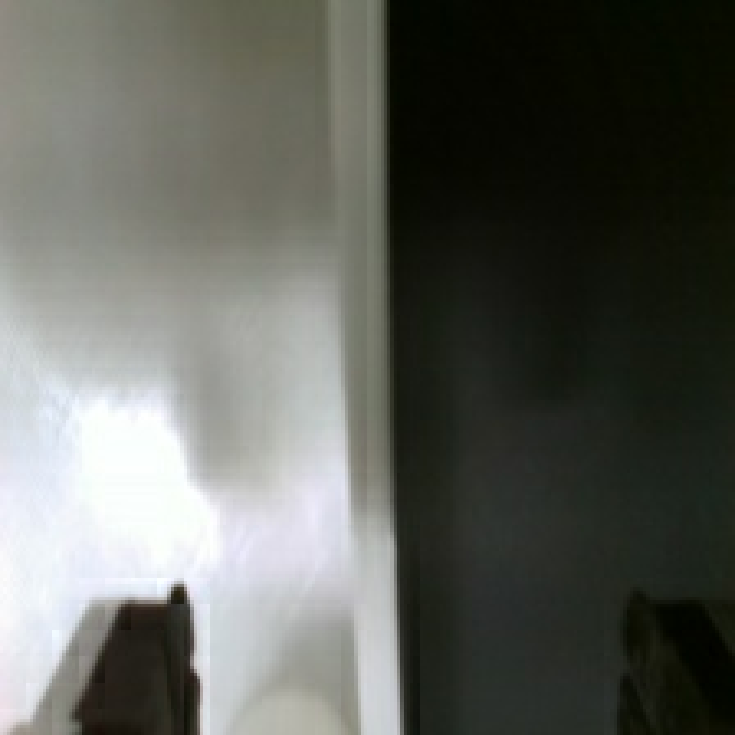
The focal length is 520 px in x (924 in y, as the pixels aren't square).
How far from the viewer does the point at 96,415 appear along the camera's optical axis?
0.097 metres

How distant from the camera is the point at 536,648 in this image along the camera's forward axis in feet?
0.381

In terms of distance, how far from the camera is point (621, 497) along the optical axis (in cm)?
10.9

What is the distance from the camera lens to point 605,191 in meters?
0.095

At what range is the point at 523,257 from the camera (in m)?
0.097

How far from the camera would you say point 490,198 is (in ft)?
0.308

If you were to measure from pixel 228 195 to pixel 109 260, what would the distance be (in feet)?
0.072

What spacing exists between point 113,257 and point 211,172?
0.064 ft

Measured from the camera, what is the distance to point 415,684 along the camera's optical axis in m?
0.117

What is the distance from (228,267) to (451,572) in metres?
0.058

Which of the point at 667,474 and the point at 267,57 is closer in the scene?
the point at 267,57

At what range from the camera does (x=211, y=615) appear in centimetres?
10.9

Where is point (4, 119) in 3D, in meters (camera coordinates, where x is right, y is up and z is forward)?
(-0.060, 0.022, 0.084)

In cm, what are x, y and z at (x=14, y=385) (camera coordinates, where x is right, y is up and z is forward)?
(-6.6, -0.2, 9.5)

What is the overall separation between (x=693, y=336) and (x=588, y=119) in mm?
34

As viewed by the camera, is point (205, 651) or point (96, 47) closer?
point (96, 47)

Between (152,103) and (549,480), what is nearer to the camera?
(152,103)

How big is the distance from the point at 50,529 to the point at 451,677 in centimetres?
8.5

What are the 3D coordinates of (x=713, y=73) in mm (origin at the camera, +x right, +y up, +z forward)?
(60, 29, 92)

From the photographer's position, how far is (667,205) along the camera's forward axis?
0.316 ft
